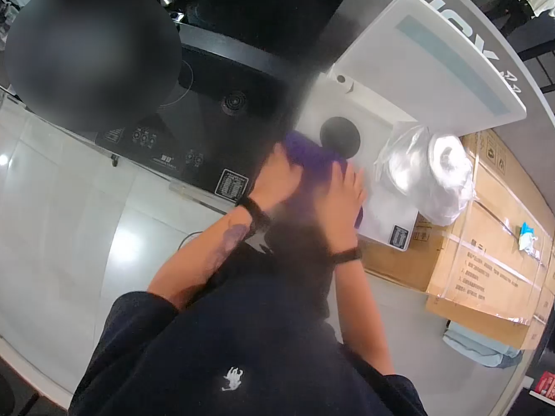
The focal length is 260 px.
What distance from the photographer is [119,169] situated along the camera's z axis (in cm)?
123.7

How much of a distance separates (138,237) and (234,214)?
1.177 m

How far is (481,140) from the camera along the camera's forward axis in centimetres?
61.9

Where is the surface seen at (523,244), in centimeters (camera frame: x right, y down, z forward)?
(94.3, 14.1, 63.9)

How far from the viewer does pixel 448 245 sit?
59.0cm

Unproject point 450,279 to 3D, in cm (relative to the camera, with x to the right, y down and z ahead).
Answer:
(49.1, 20.8, 59.3)

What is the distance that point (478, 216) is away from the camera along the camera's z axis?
608mm

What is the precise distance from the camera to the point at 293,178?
0.483m

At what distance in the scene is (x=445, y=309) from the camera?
5.090ft

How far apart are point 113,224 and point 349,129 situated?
135.3 cm

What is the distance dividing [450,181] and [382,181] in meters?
0.195

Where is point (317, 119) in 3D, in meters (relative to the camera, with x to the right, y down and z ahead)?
(0.087, -0.200, 0.552)

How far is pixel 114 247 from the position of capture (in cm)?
129.3

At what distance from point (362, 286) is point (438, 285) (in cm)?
35.7

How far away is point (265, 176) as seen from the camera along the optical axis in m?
0.491

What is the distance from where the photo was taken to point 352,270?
16.83 inches

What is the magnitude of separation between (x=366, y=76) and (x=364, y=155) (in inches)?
7.31
